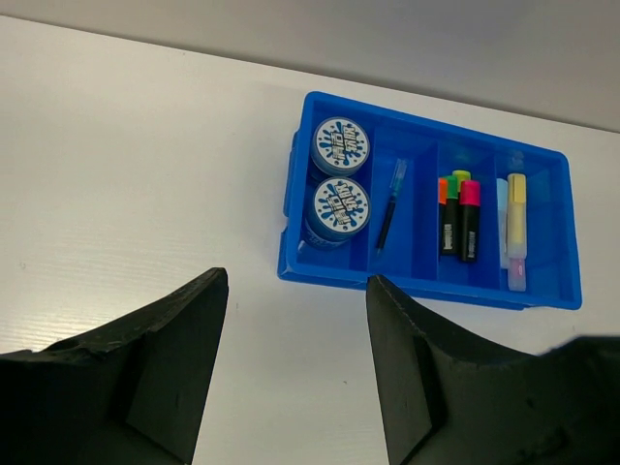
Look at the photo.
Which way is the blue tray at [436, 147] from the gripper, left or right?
Right, no doubt.
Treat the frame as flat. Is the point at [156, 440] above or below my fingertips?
The point at [156, 440] appears below the fingertips in the frame.
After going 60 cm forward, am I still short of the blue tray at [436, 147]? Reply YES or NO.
NO
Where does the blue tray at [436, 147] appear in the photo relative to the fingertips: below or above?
The blue tray at [436, 147] appears above the fingertips in the photo.
